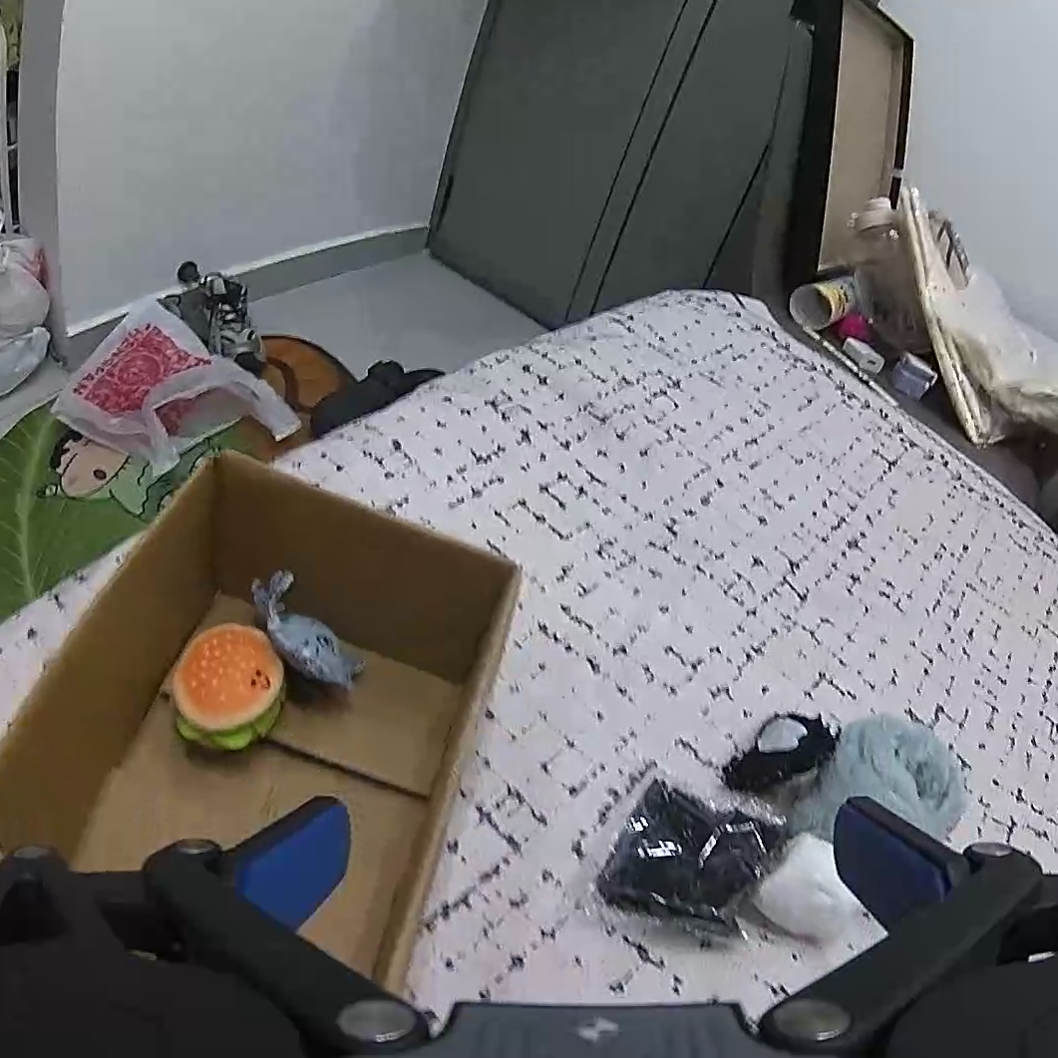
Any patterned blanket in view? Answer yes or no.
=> Yes
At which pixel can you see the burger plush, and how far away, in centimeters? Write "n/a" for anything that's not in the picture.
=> <229, 688>, 29.0 centimetres
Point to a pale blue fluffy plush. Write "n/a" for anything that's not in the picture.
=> <902, 770>
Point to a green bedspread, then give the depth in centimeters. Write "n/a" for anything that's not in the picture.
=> n/a
